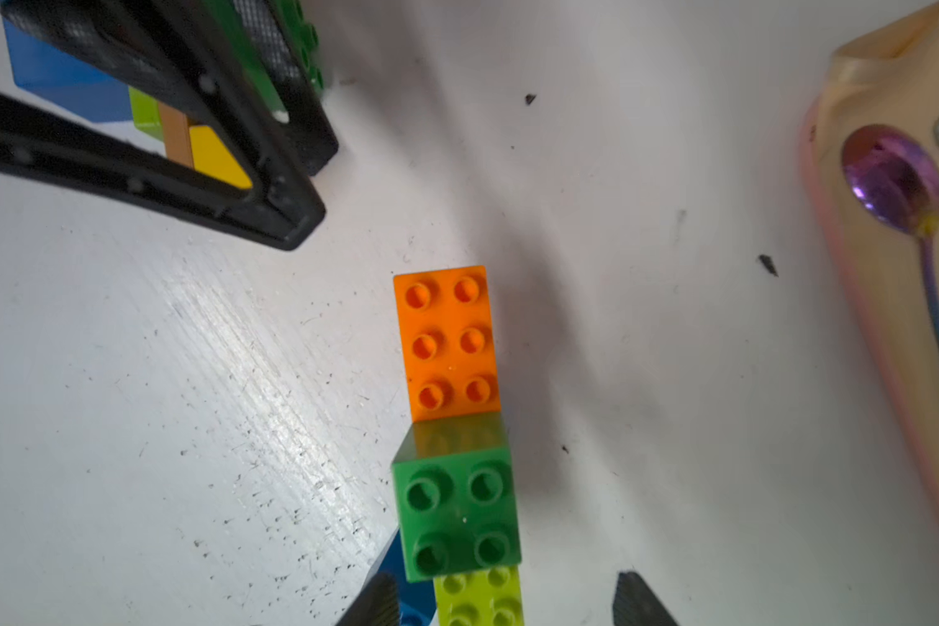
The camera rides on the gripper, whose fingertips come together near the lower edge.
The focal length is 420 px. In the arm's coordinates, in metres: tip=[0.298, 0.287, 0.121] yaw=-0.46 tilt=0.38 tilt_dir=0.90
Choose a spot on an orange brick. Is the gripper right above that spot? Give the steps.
Orange brick: pixel (444, 314)
Where the gripper would land: (498, 553)
Error right in the image ≈ -0.016 m
Error up in the image ≈ 0.059 m
Image right, in the arm's axes = (cos(yaw), sin(yaw)) = (cos(-0.46), sin(-0.46)) = (0.896, -0.444)
Image up, in the arm's axes = (-sin(yaw), cos(yaw)) = (0.444, 0.896)
Move = error right × image right + error up × image up = -0.016 × (0.896, -0.444) + 0.059 × (0.444, 0.896) = (0.012, 0.060) m
New position = tip + move = (0.298, 0.287) + (0.012, 0.060) = (0.310, 0.347) m
Distance to move = √(0.012² + 0.060²) = 0.061 m
Lined up (within 0.02 m)? 0.061 ≥ 0.02, so no
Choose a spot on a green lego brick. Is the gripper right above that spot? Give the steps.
Green lego brick: pixel (453, 464)
Where the gripper would land: (498, 553)
Error right in the image ≈ -0.012 m
Error up in the image ≈ 0.023 m
Image right, in the arm's axes = (cos(yaw), sin(yaw)) = (cos(-0.46), sin(-0.46)) = (0.896, -0.444)
Image up, in the arm's axes = (-sin(yaw), cos(yaw)) = (0.444, 0.896)
Move = error right × image right + error up × image up = -0.012 × (0.896, -0.444) + 0.023 × (0.444, 0.896) = (-0.001, 0.026) m
New position = tip + move = (0.298, 0.287) + (-0.001, 0.026) = (0.297, 0.313) m
Distance to move = √((-0.001)² + 0.026²) = 0.026 m
Lined up (within 0.02 m)? 0.026 ≥ 0.02, so no
